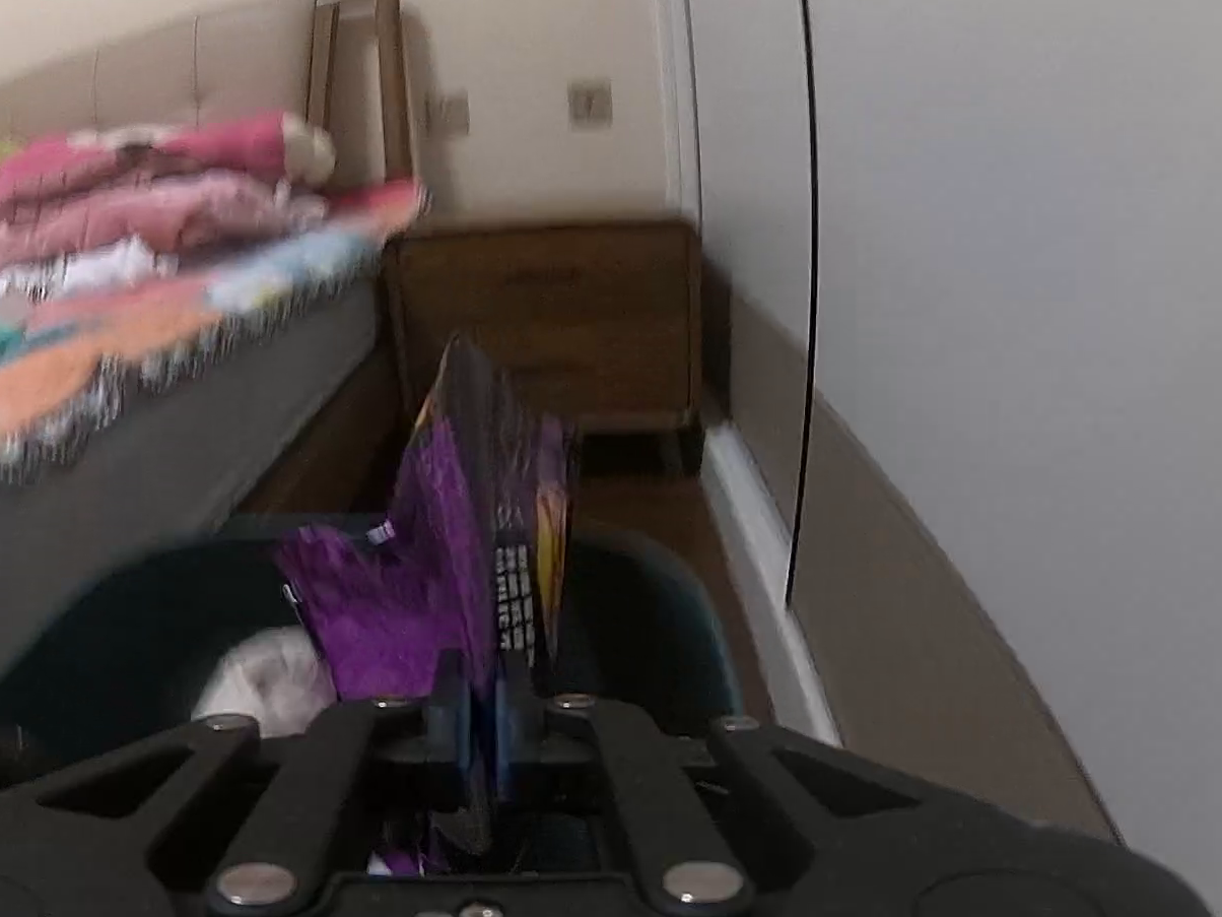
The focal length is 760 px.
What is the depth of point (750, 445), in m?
1.01
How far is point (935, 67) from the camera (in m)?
0.32
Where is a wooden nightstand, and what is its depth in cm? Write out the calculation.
Position in the image: (592, 309)
Edges: (394, 327), (699, 323)
Size in pixels = √((699 − 394)² + (327 − 323)²) = 305 px
Physical size ≈ 47.9 cm
Distance from the camera = focal length × physical size ÷ size in pixels = 760 × 47.9 ÷ 305 = 119.4 cm
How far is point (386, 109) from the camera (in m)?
1.27
